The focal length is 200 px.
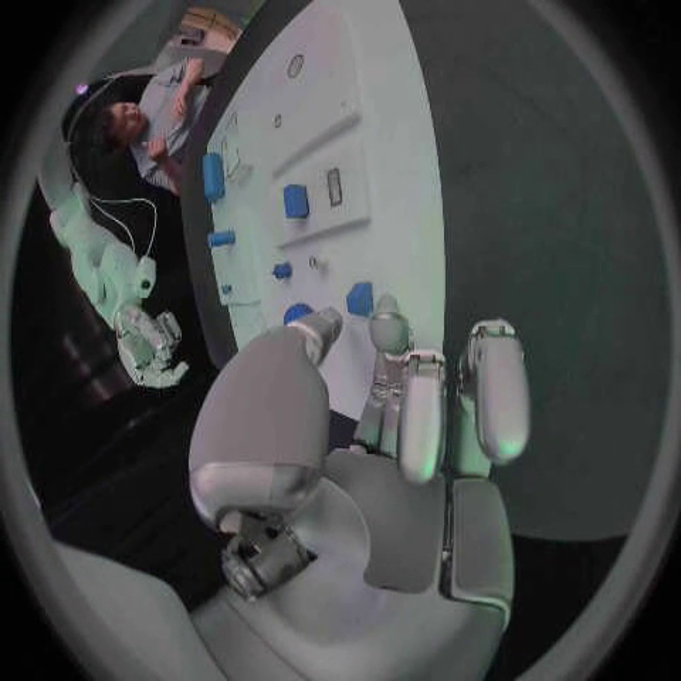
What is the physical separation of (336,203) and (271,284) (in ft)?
0.429

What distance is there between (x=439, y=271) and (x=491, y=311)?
1.66 inches

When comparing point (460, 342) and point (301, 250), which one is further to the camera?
point (301, 250)

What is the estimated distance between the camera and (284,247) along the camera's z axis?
197 mm

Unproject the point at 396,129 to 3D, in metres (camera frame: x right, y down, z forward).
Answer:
(0.037, -0.117, 0.099)

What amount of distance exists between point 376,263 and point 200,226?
0.464m

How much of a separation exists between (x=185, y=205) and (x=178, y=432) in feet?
2.313

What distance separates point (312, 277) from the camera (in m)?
0.187

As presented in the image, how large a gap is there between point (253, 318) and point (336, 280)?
18.3cm

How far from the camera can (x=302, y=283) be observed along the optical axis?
19.8cm

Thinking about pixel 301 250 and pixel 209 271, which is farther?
pixel 209 271

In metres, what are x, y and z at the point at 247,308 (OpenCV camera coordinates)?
(-0.156, -0.042, 0.292)

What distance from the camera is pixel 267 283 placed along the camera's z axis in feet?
0.776

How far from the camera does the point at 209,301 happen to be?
0.439 metres

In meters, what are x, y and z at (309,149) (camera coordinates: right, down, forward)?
(-0.029, -0.137, 0.139)

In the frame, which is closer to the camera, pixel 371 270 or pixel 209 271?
pixel 371 270

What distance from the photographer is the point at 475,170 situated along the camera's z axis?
0.274 ft

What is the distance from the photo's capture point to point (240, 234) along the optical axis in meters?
0.235

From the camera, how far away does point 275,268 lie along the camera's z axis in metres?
0.195

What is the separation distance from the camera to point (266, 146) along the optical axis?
0.165 meters

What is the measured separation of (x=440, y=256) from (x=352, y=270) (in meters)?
0.072

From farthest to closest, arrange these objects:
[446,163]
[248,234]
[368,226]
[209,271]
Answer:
[209,271], [248,234], [368,226], [446,163]

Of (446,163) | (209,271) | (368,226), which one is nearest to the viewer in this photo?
(446,163)
